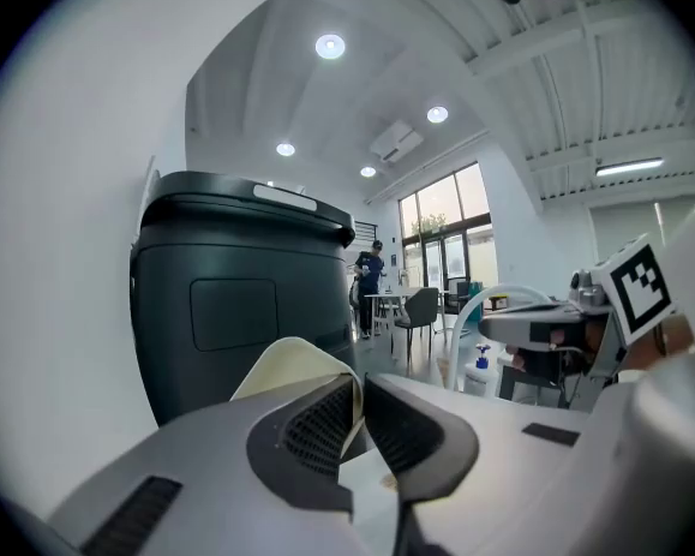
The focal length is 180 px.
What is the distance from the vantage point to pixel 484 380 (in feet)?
1.063

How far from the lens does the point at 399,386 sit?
0.086 meters

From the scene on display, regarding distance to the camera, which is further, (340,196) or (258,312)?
(340,196)

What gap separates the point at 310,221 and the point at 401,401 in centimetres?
37.5

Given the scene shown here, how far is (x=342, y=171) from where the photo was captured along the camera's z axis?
19.167ft

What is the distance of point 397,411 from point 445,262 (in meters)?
5.753

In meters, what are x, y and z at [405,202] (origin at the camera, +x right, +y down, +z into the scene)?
(2.126, -2.834, 6.297)

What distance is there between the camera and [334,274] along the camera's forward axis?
0.475 m

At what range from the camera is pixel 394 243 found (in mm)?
6498

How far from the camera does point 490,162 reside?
10.643 ft

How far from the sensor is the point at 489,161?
128.47 inches

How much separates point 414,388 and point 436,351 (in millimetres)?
2581

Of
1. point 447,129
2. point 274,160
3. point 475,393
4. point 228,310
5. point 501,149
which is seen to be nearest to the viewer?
point 228,310

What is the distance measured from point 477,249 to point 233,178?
542.5 centimetres

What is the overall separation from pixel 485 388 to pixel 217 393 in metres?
0.559

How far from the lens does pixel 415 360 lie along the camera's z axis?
6.515ft

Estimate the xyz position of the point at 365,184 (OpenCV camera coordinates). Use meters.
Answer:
(0.663, -3.565, 6.438)

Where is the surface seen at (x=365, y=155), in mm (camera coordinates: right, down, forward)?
(539, -3860, 5082)

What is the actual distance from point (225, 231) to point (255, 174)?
5911 millimetres

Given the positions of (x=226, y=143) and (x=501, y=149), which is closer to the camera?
(x=501, y=149)

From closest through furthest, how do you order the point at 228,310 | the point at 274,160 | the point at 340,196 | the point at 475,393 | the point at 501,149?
1. the point at 228,310
2. the point at 475,393
3. the point at 501,149
4. the point at 274,160
5. the point at 340,196

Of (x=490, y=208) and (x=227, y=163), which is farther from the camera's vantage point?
(x=227, y=163)

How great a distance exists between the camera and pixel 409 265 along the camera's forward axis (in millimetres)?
6151
